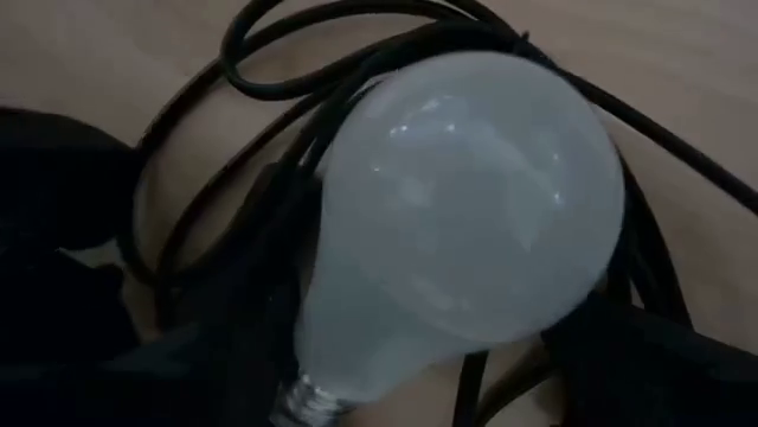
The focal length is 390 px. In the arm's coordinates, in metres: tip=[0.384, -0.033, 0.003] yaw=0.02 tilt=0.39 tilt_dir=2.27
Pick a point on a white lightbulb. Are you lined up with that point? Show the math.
White lightbulb: at (462, 214)
Spot straight below the gripper: (424, 272)
Offset right in the picture ≈ 0.013 m
Offset up in the picture ≈ 0.021 m
Picture right, in the arm's axes = (cos(yaw), sin(yaw)) = (cos(0.02), sin(0.02)) = (1.000, 0.020)
Picture up, in the arm's axes = (-sin(yaw), cos(yaw)) = (-0.020, 1.000)
Move = offset right · picture right + offset up · picture up = 0.013 · (1.000, 0.020) + 0.021 · (-0.020, 1.000) = (0.013, 0.021) m
New position = tip + move = (0.384, -0.033) + (0.013, 0.021) = (0.397, -0.012) m
Length of the move = √(0.013² + 0.021²) = 0.025 m
Lined up (within 0.02 m)? 0.025 ≥ 0.02, so no
